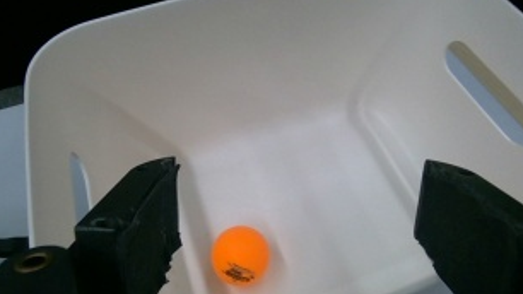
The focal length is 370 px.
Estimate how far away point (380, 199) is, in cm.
30.2
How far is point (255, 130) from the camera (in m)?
0.326
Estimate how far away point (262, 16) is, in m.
0.240
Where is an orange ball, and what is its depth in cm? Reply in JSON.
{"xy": [240, 252], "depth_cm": 24.3}
